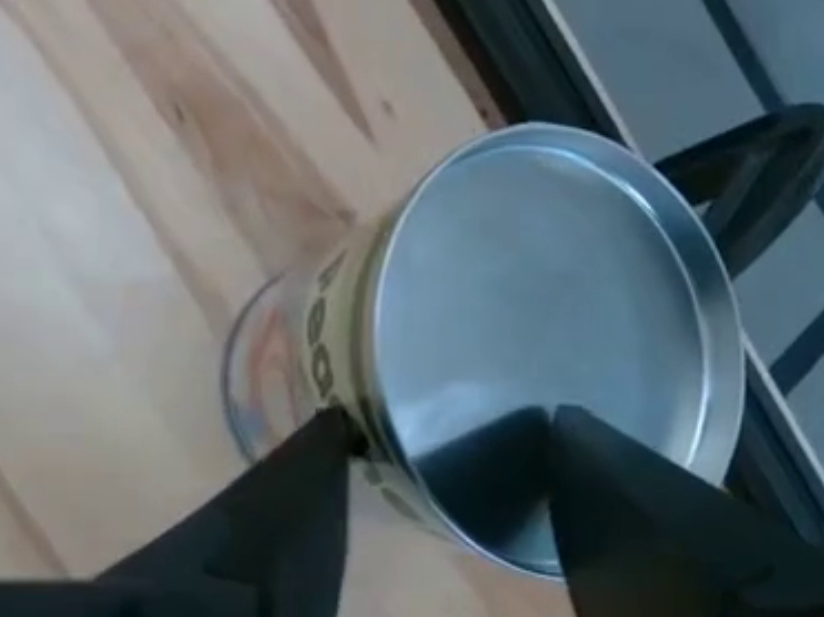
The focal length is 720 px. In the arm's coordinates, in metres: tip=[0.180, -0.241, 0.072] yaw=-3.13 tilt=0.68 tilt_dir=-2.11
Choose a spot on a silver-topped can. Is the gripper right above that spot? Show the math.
Silver-topped can: pixel (549, 338)
Where the gripper would land: (444, 441)
Error right in the picture ~ 0.019 m
Error up in the picture ~ 0.018 m
Picture right, in the arm's axes = (cos(yaw), sin(yaw)) = (cos(-3.13), sin(-3.13)) = (-1.000, -0.012)
Picture up, in the arm's axes = (-sin(yaw), cos(yaw)) = (0.012, -1.000)
Move = error right * picture right + error up * picture up = 0.019 * (-1.000, -0.012) + 0.018 * (0.012, -1.000) = (-0.019, -0.018) m
Goal = tip + move = (0.180, -0.241) + (-0.019, -0.018) = (0.161, -0.259) m
Length of the move = sqrt((-0.019)**2 + (-0.018)**2) = 0.026 m
Lined up (within 0.02 m)? 0.026 >= 0.02, so no
